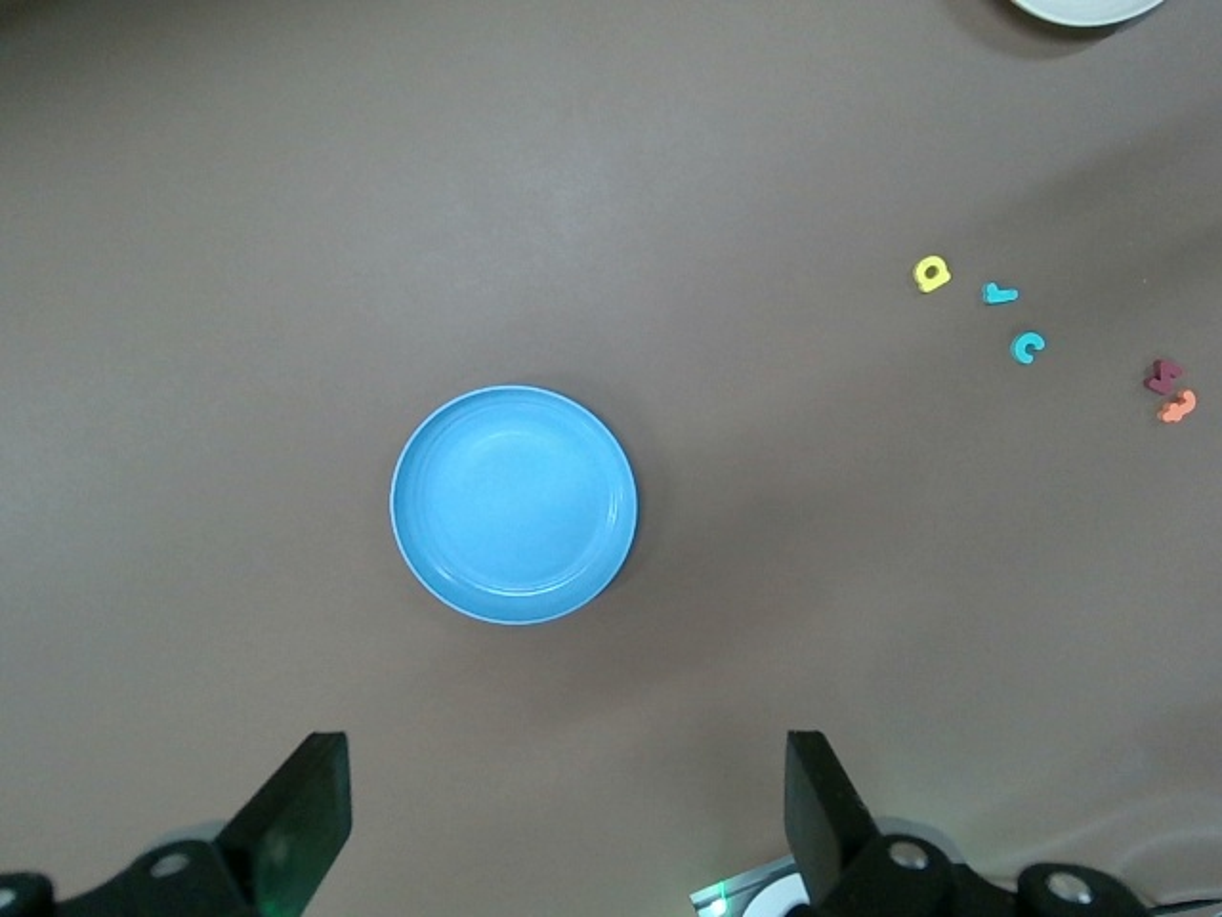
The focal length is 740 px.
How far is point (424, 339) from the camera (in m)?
0.591
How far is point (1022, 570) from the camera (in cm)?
64.4
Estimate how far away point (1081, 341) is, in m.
0.608
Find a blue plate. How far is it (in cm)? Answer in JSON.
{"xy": [510, 486], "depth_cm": 61.0}
